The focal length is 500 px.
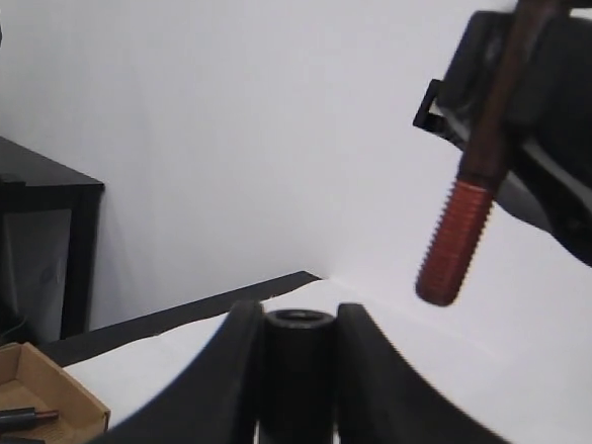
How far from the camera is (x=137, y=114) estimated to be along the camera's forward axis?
129.0cm

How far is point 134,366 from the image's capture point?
0.592 metres

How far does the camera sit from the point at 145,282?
135.0 cm

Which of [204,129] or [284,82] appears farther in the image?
[204,129]

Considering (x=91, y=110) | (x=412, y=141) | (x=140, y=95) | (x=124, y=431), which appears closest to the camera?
(x=124, y=431)

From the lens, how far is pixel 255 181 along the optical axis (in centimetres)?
105.3

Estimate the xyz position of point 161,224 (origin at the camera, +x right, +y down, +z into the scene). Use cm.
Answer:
(-34.4, 0.5, 127.6)

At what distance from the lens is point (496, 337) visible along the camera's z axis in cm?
78.1

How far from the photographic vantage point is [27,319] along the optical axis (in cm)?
179.0

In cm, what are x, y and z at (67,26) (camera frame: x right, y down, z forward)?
(-67.4, -57.7, 146.5)

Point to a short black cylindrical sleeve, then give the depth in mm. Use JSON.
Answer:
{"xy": [294, 389], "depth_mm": 104}

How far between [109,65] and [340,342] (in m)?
1.414

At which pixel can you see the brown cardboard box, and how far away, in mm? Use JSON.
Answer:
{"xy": [39, 372], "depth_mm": 512}

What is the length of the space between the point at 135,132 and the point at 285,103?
1.716 feet

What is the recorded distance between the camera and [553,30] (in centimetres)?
9.4

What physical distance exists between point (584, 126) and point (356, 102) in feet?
2.630

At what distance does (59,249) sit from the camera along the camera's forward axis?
5.097ft

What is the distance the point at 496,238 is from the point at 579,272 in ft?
0.381

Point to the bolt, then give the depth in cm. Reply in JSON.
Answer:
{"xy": [470, 177], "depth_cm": 10.5}

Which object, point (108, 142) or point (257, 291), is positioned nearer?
point (257, 291)
